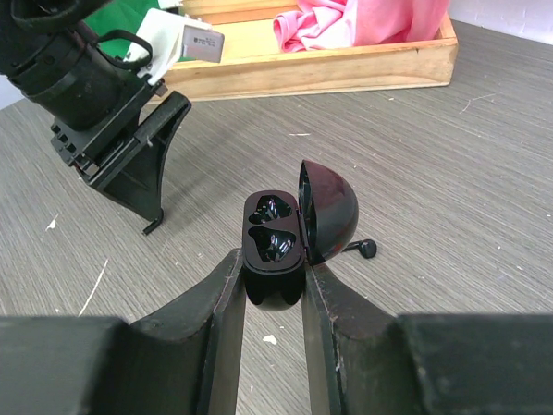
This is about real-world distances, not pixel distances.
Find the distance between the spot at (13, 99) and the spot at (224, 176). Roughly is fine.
About 46 centimeters.

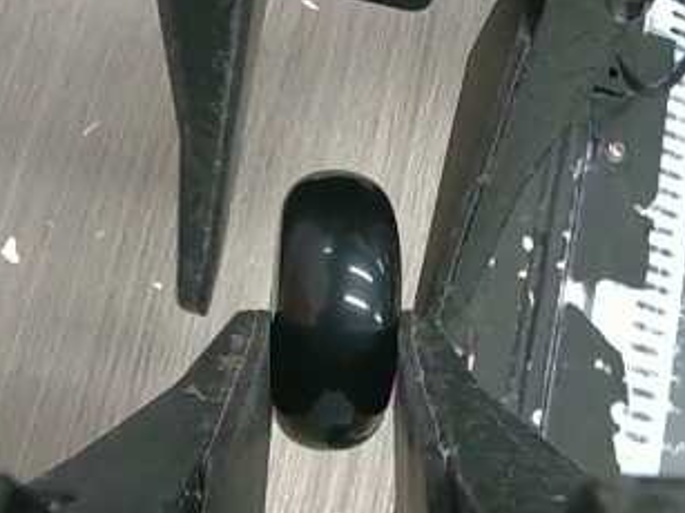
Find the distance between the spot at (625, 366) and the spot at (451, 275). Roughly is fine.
About 30 centimeters.

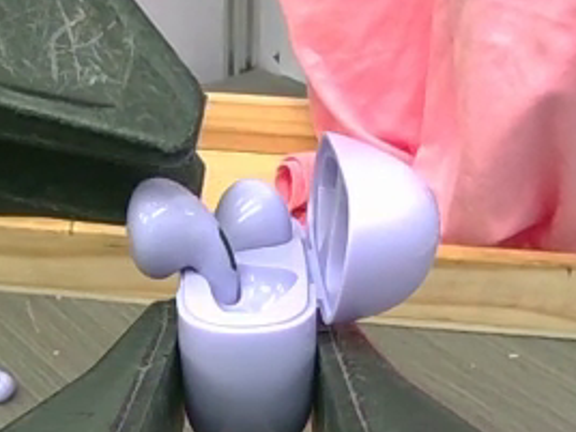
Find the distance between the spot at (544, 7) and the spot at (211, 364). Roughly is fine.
About 37 centimeters.

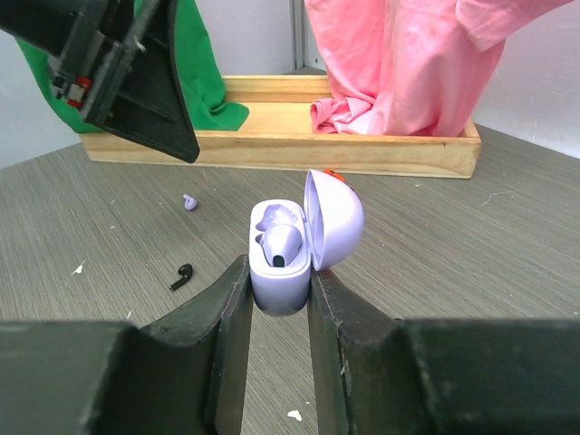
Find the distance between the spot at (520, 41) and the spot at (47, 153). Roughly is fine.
About 76 centimeters.

